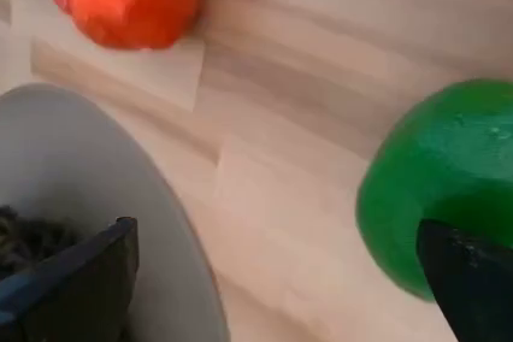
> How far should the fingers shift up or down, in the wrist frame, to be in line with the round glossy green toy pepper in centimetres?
1.6cm up
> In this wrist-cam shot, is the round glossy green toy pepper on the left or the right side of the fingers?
right
